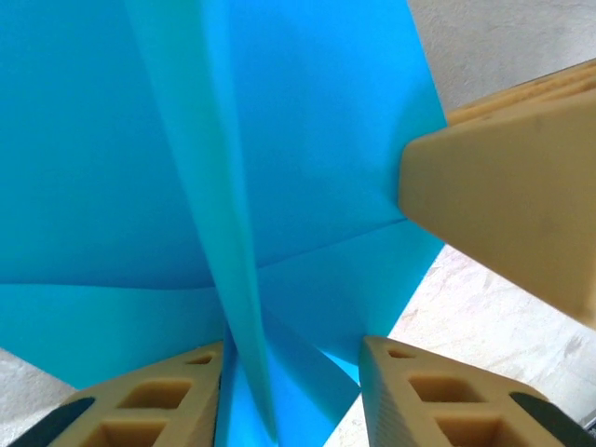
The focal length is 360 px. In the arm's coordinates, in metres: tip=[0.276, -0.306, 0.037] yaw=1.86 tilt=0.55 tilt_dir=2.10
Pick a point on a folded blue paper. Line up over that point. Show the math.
Folded blue paper: pixel (307, 158)
Spot straight below the gripper: (297, 353)
Offset right in the image ≈ 0.003 m
Offset up in the image ≈ 0.049 m
Image right, in the arm's axes = (cos(yaw), sin(yaw)) = (cos(1.86), sin(1.86)) = (-0.285, 0.958)
Image up, in the arm's axes = (-sin(yaw), cos(yaw)) = (-0.958, -0.285)
Move = offset right × image right + offset up × image up = 0.003 × (-0.285, 0.958) + 0.049 × (-0.958, -0.285) = (-0.048, -0.011) m
New position = tip + move = (0.276, -0.306) + (-0.048, -0.011) = (0.228, -0.317) m
Length of the move = √((-0.048)² + (-0.011)²) = 0.049 m
Lined up before moving (within 0.02 m)? 0.049 ≥ 0.02, so no
